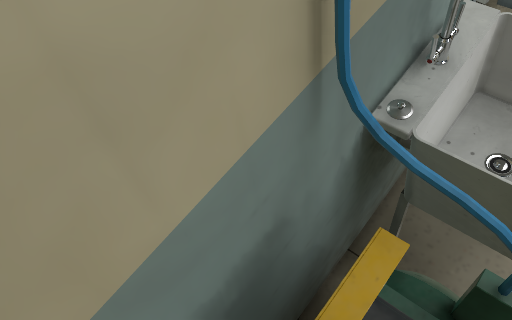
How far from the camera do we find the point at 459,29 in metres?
1.299

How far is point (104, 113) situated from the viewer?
448 millimetres

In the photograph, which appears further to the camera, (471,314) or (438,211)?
(438,211)

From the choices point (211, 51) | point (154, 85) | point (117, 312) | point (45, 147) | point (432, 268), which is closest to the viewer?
point (45, 147)

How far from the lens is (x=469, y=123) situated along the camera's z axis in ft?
4.865

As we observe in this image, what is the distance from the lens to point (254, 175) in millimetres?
797

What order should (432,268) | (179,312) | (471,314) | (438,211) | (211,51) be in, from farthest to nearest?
(432,268) → (438,211) → (471,314) → (179,312) → (211,51)

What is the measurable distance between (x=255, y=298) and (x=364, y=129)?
1.759ft

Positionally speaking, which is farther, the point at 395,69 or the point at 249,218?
the point at 395,69

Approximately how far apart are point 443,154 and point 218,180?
2.109 feet

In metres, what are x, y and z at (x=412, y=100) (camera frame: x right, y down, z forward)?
(0.413, -0.157, 1.174)

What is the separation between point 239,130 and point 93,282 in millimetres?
293

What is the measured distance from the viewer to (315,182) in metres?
1.094

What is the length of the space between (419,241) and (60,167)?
66.50 inches

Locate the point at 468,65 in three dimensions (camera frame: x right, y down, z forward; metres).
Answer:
(0.611, -0.272, 1.280)

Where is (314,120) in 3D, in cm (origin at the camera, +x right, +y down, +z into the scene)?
(11.8, -8.0, 89.7)

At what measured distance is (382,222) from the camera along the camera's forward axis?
6.276 ft

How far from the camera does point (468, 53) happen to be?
124.2 cm

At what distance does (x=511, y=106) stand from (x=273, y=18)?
122.5cm

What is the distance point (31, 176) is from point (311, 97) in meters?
0.537

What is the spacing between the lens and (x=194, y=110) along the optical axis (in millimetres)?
564

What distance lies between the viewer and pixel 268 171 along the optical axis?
2.747 ft

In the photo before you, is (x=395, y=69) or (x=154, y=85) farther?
(x=395, y=69)
